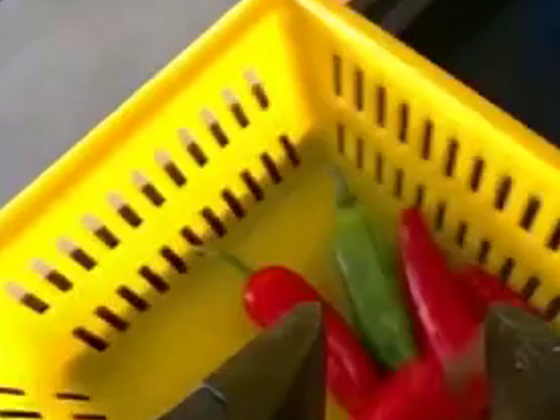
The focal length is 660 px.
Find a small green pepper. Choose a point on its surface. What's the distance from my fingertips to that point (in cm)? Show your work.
Where the fingertips would meet: at (414, 337), depth ≈ 11.0 cm
Small green pepper: at (370, 276), depth ≈ 16.7 cm
Forward = object depth - fingertip depth = 16.7 - 11.0 = 5.7 cm
Right of the fingertips ≈ -0.6 cm
Down from the fingertips ≈ -0.5 cm
Total distance = sqrt(forward^2 + right^2 + down^2) = sqrt(5.7^2 + (-0.6)^2 + (-0.5)^2) = 5.8 cm
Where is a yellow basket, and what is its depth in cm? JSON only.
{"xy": [57, 331], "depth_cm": 15.6}
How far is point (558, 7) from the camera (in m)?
0.203
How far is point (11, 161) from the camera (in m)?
1.303
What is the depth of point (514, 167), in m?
0.127
